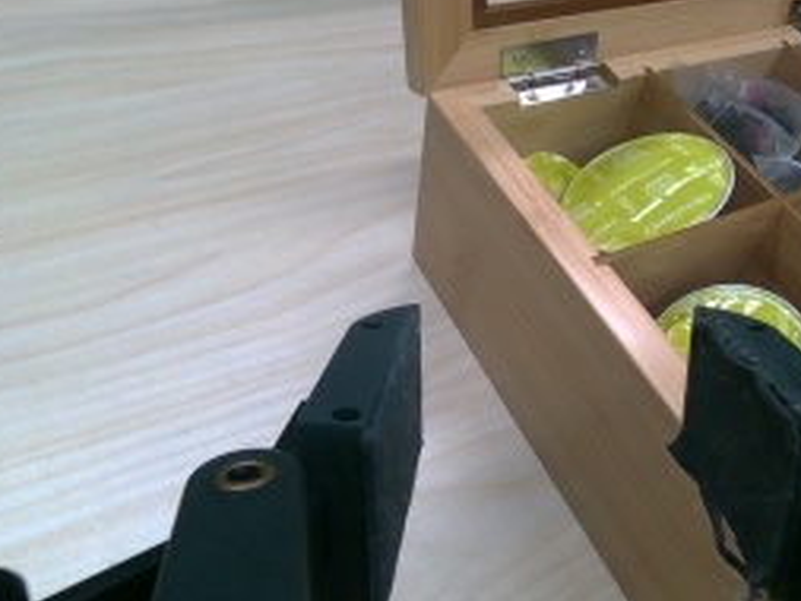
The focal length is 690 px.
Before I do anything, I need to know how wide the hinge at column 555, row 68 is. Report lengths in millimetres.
Maybe 18 millimeters.

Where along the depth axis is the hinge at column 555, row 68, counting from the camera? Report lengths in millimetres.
Close to 230 millimeters.

